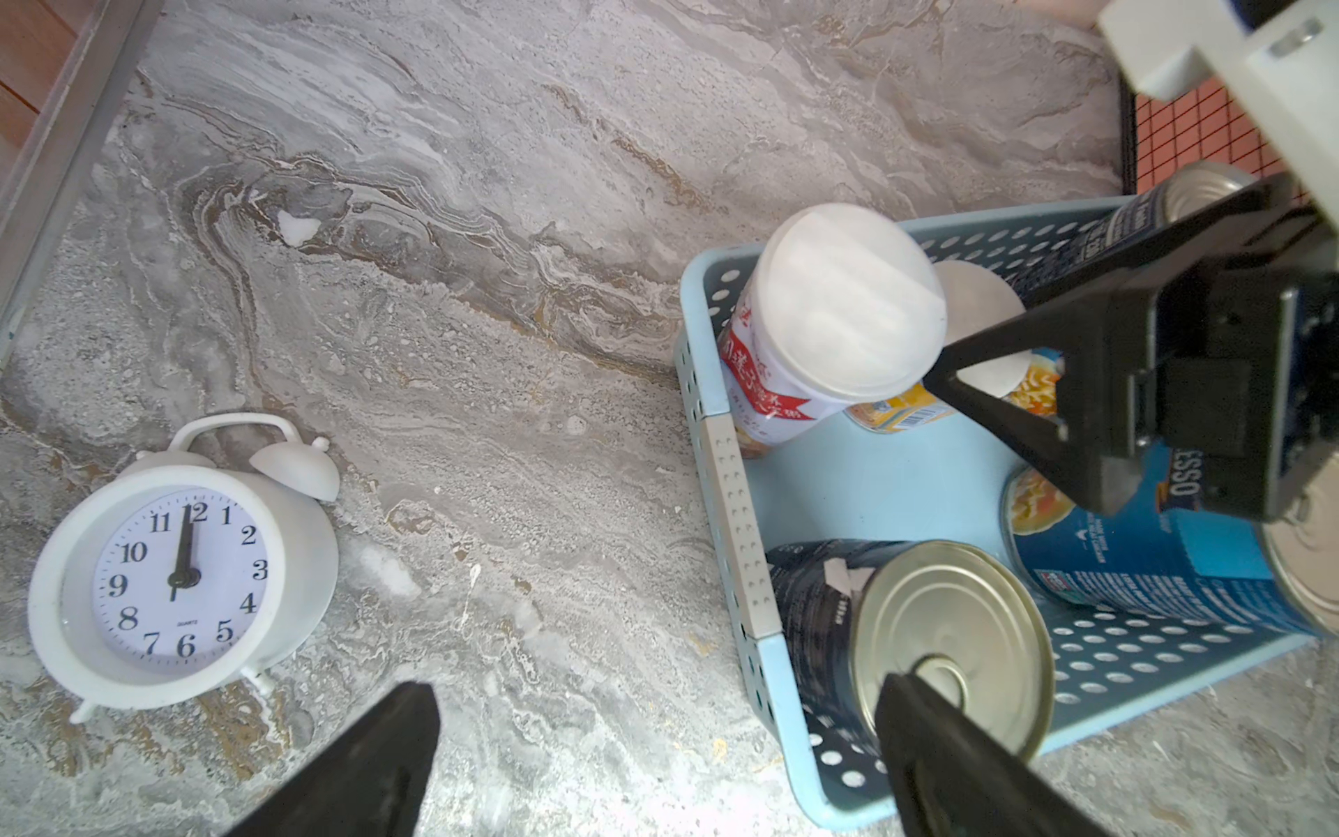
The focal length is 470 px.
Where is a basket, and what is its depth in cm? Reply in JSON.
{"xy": [848, 480], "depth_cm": 27.0}
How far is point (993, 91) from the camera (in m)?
0.351
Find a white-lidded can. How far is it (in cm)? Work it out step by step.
Pixel: (839, 321)
Endpoints: (780, 227), (857, 402)
Span in the image = √((857 − 780)² + (402 − 227)²) = 191 px
True span ≈ 5.8 cm
Distance from the camera = focal length × true span ÷ span in the image = 470 × 5.8 ÷ 191 = 14.3 cm
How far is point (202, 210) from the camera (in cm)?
24.2
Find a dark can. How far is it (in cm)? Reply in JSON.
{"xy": [886, 605], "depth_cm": 15.1}
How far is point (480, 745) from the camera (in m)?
0.217
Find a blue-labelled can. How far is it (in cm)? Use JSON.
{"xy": [1164, 559], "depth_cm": 20.6}
